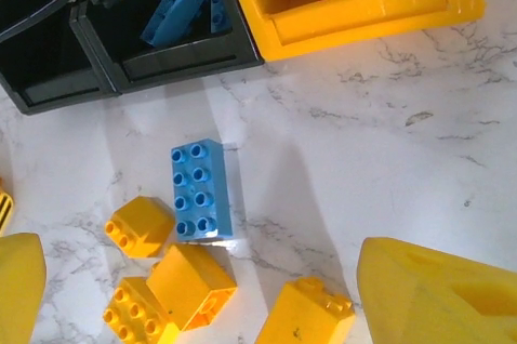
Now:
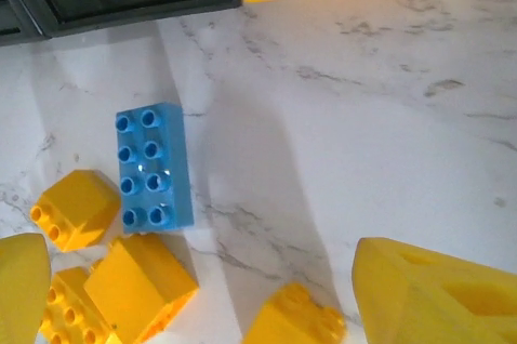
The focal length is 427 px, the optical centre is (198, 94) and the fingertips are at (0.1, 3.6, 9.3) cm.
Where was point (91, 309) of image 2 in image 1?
[150, 304]
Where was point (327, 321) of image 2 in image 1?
[335, 300]
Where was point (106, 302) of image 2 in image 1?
[163, 293]
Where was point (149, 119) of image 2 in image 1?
[197, 151]
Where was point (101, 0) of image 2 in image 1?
[160, 64]
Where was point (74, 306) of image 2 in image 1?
[137, 302]
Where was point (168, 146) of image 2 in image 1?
[211, 171]
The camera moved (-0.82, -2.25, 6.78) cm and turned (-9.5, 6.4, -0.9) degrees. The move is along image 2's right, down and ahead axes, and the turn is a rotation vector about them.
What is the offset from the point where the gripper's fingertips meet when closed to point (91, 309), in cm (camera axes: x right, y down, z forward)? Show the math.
Same point in image 1: (150, 304)
Lens distortion: small
Corrected for the turn = (150, 304) rotated by (9.5, -6.4, 0.9) degrees = (103, 224)
Disparity in y = 224 - 309 = -85 px
Pixels from centre = 224 - 94 = 130 px
Depth = (focal length × move down - pixels from centre × move ahead) / disparity = (427 × (-2.25) - 130 × 6.78) / (-85) = (-960.75 - 881.4) / (-85) = -1842.15 / (-85) = 21.7 cm
Right of the camera ≈ -5.5 cm
Down from the camera ≈ 11.1 cm
From the fingertips = (right, down, depth) - fingertips = (-5.5, 11.1, 21.7) - (0.1, 3.6, 9.3) = (-5.6, 7.5, 12.4) cm
Between the fingers? no
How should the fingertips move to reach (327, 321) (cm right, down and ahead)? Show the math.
Same point in image 1: (335, 300)
Lens distortion: small
Corrected for the turn = (335, 300) rotated by (9.5, -6.4, 0.9) degrees = (275, 216)
Disparity in y = 216 - 321 = -105 px
Pixels from centre = 216 - 94 = 122 px
Depth = (focal length × move down - pixels from centre × move ahead) / disparity = (427 × (-2.25) - 122 × 6.78) / (-105) = (-960.75 - 827.16) / (-105) = -1787.91 / (-105) = 17.0 cm
Right of the camera ≈ 5.2 cm
Down from the camera ≈ 9.2 cm
From the fingertips = (right, down, depth) - fingertips = (5.2, 9.2, 17.0) - (0.1, 3.6, 9.3) = (5.1, 5.6, 7.7) cm
Between the fingers? no
